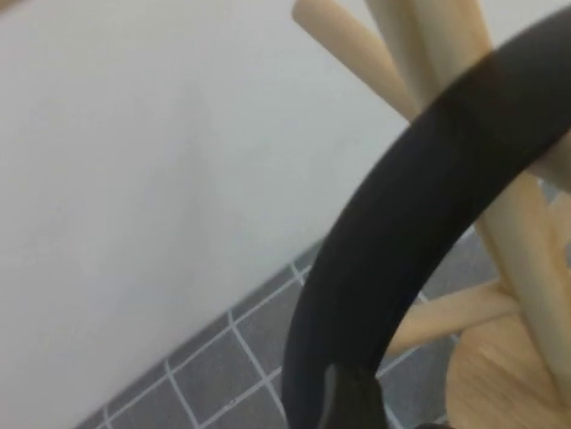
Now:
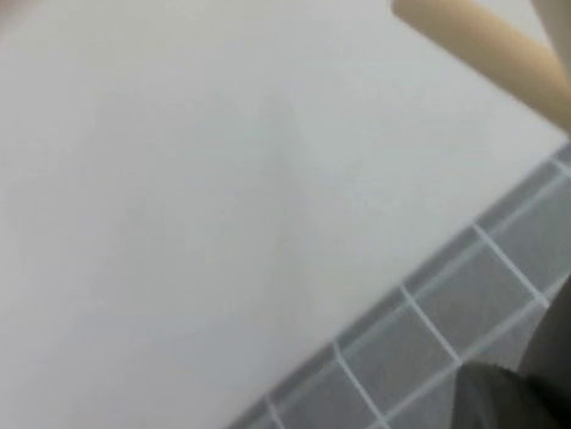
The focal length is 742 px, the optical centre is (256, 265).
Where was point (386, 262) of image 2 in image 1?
[278, 239]
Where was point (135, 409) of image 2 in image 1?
[40, 360]
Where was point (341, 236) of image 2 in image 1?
[240, 211]
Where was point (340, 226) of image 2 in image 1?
[239, 202]
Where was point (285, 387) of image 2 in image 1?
[181, 349]
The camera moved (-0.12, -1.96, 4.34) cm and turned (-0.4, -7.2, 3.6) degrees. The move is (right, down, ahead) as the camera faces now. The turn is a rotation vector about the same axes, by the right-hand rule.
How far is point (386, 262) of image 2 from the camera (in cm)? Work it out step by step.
Same point in image 1: (278, 239)
Lens distortion: small
Corrected for the turn = (278, 239) rotated by (0.4, 7.2, -3.6) degrees = (370, 229)
Shift in y = 229 - 262 = -33 px
Pixels from centre = 229 - 265 = -36 px
Depth = (focal length × move down - pixels from centre × move ahead) / shift = (742 × (-1.96) - (-36) × 4.34) / (-33) = (-1454.32 - (-156.24)) / (-33) = -1298.08 / (-33) = 39.3 cm
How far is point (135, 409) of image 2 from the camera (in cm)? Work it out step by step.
Same point in image 1: (40, 360)
Lens distortion: small
Corrected for the turn = (40, 360) rotated by (0.4, 7.2, -3.6) degrees = (144, 362)
Shift in y = 362 - 409 = -47 px
Pixels from centre = 362 - 265 = 97 px
Depth = (focal length × move down - pixels from centre × move ahead) / shift = (742 × (-1.96) - 97 × 4.34) / (-47) = (-1454.32 - 420.98) / (-47) = -1875.3 / (-47) = 39.9 cm
